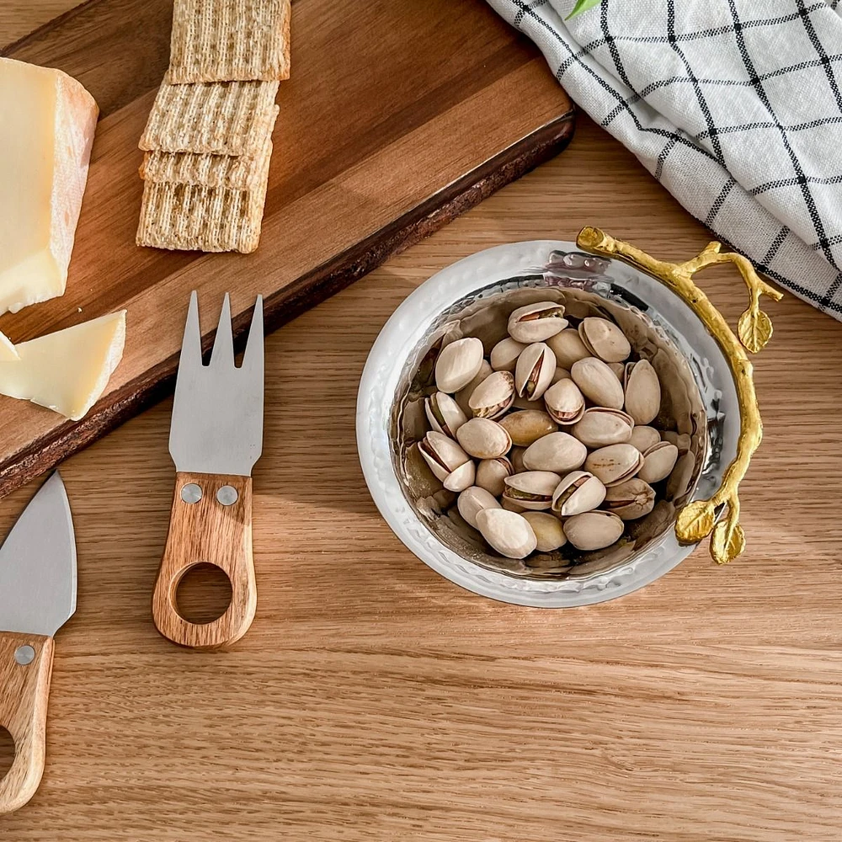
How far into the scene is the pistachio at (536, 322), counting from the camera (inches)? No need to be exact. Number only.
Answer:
17
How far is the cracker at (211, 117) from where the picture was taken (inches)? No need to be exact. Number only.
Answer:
19
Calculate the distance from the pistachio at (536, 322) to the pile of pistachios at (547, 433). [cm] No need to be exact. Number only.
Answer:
4
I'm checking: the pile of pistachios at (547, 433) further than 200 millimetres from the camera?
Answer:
Yes.
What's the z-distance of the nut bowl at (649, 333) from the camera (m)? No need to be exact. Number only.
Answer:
0.44
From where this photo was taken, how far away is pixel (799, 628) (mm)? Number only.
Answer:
466
